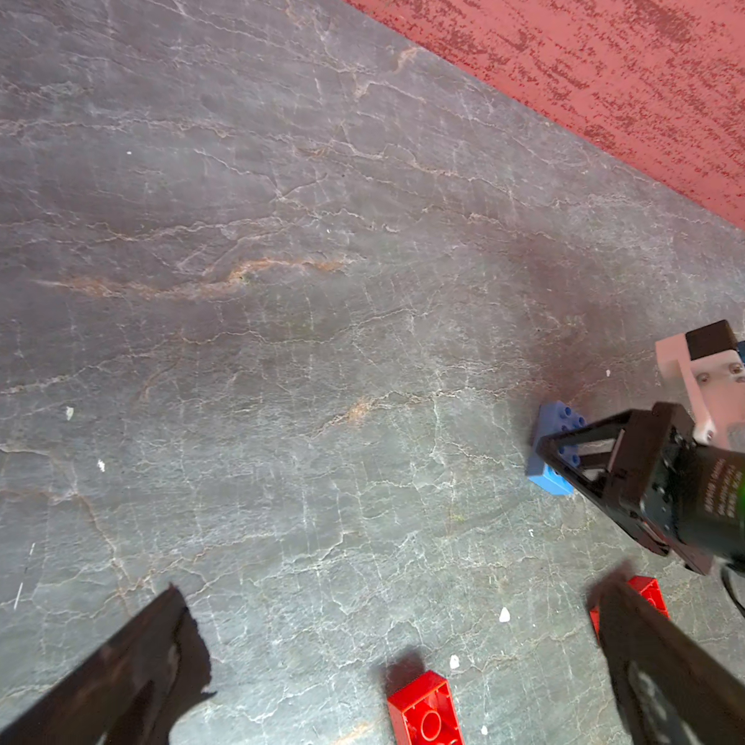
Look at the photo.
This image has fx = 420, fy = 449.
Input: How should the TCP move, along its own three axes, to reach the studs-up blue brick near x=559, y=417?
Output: right: 135 mm / down: 102 mm / forward: 230 mm
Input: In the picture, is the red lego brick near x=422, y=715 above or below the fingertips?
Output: below
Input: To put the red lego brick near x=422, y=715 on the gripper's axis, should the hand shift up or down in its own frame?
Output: down
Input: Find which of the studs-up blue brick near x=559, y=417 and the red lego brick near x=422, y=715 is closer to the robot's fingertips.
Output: the red lego brick
